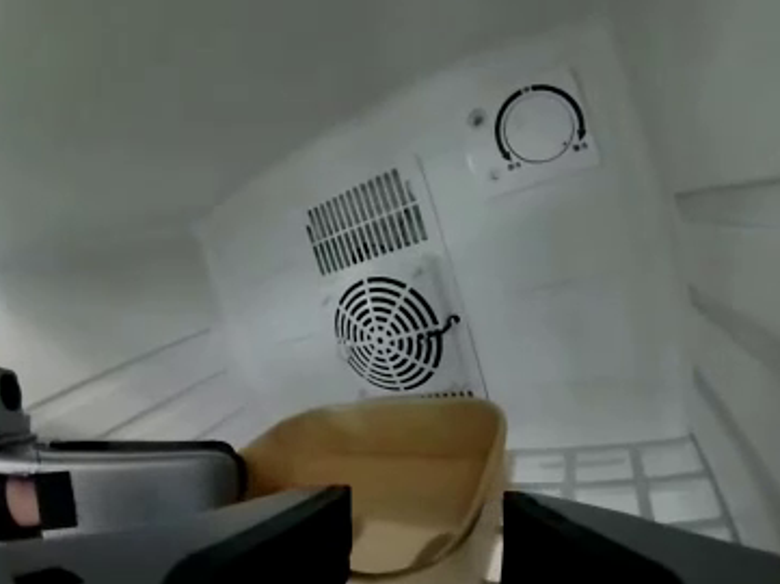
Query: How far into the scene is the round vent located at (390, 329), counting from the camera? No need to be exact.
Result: 0.20 m.
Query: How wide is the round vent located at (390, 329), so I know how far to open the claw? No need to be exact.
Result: 0.08 m.
